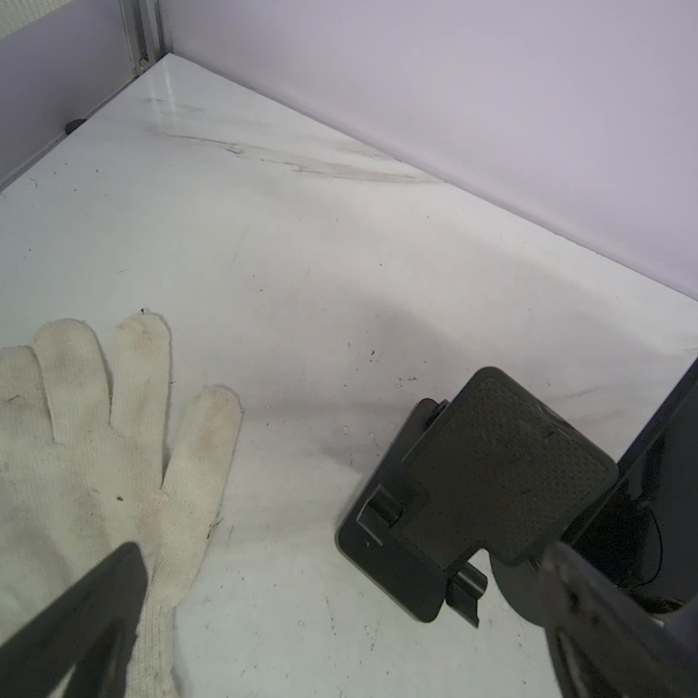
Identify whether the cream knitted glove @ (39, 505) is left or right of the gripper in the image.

Left

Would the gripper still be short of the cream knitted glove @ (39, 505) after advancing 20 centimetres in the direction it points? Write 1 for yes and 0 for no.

0

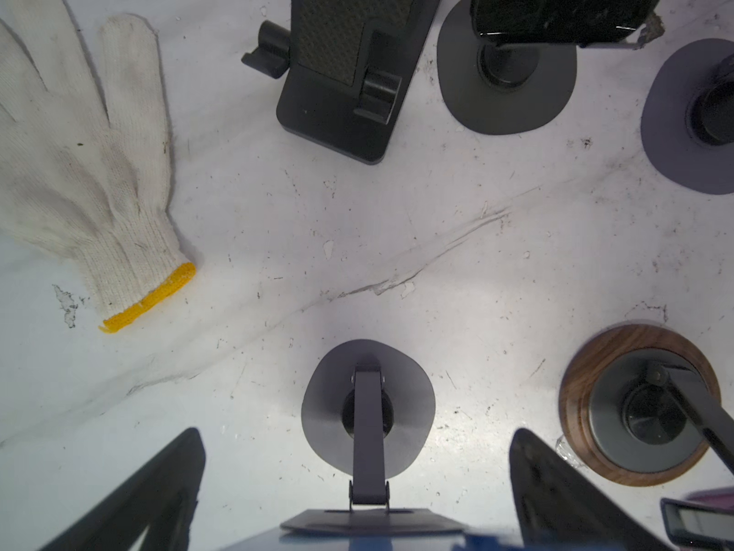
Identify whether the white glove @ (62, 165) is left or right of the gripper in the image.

Left

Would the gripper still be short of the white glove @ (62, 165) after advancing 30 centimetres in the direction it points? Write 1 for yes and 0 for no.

0

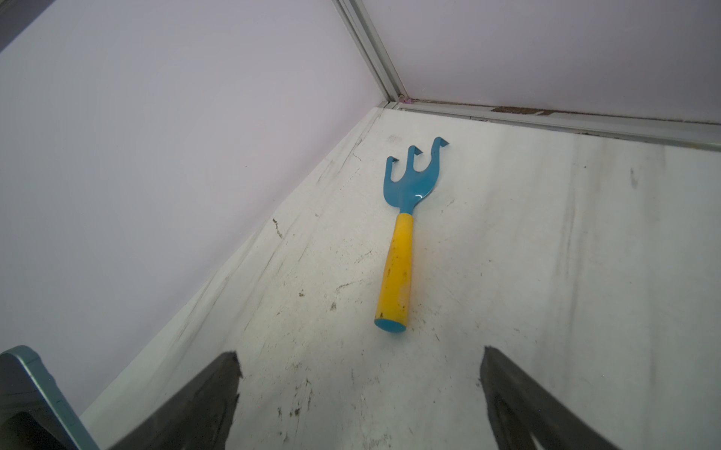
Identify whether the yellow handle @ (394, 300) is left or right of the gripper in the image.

Right

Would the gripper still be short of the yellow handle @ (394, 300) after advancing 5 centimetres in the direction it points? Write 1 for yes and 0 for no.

1

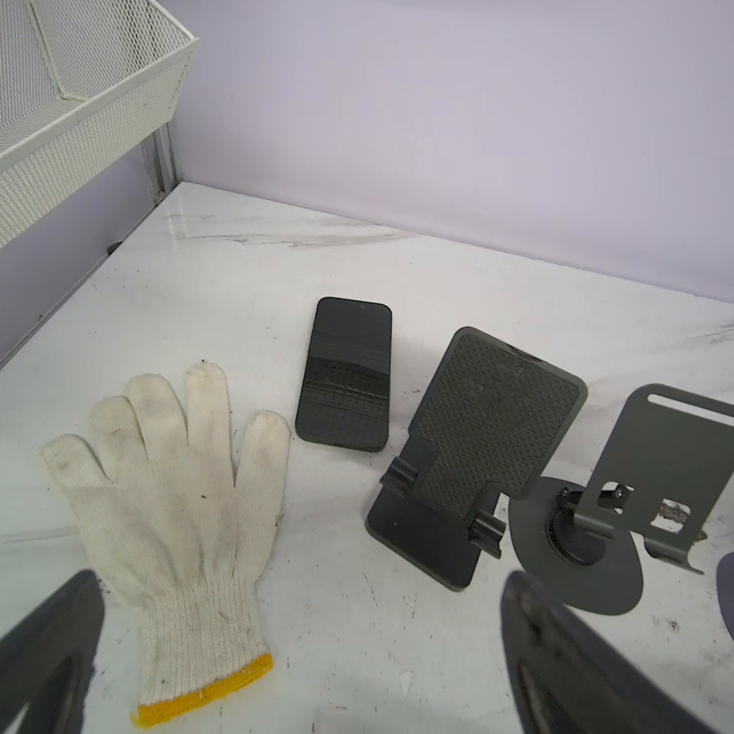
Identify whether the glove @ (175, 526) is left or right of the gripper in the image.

Left

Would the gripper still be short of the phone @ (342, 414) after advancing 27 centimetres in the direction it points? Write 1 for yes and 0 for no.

0

